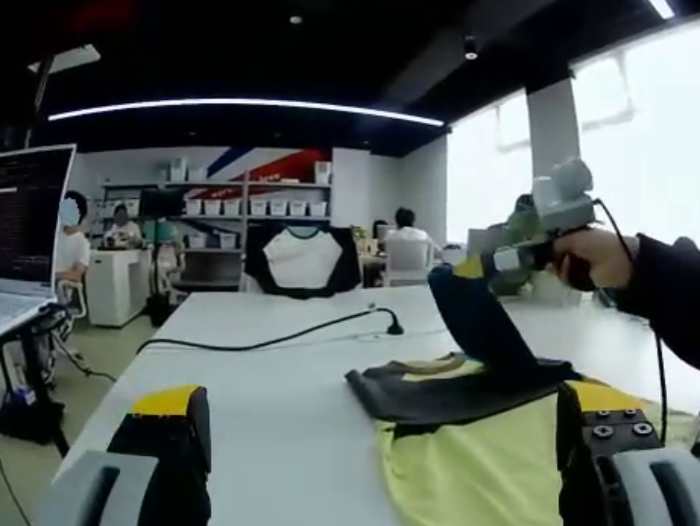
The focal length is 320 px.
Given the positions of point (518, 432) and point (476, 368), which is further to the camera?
point (476, 368)

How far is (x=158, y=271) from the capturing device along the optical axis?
3.613 metres

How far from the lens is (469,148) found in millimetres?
3989

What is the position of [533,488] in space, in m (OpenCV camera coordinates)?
(0.151, 0.202, 0.192)

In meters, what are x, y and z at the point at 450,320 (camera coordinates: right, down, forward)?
(0.136, 0.079, 0.418)

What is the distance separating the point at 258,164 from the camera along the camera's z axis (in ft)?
17.295

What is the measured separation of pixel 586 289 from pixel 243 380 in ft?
1.550

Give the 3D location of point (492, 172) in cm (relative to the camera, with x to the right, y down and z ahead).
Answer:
(176.0, -112.2, 357.1)

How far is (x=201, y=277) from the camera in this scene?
477.8 centimetres

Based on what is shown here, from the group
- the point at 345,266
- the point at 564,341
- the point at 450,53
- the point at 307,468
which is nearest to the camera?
the point at 307,468

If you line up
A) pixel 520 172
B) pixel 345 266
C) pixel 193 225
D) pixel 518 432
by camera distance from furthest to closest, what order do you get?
pixel 193 225, pixel 520 172, pixel 345 266, pixel 518 432

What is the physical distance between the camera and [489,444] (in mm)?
274

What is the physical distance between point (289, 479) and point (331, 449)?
0.065 m

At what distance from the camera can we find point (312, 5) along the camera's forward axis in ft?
6.581

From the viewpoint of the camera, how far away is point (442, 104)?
3.824m

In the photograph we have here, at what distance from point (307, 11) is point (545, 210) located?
9.236 ft

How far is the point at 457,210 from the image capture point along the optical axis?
4297mm

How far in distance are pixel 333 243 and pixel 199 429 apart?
1.273 metres

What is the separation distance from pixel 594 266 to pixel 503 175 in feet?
12.004

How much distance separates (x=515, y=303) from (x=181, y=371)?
0.969 metres

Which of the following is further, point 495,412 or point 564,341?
point 564,341

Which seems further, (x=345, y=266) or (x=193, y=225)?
(x=193, y=225)

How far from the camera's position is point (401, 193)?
5815 millimetres
